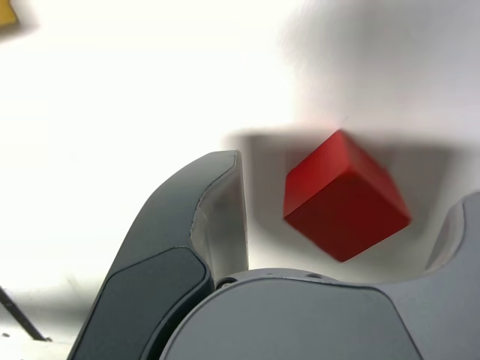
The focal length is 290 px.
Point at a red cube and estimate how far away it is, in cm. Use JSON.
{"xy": [344, 196], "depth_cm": 12.5}
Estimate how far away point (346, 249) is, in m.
0.140
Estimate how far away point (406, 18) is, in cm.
12.0
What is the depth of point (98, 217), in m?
0.218
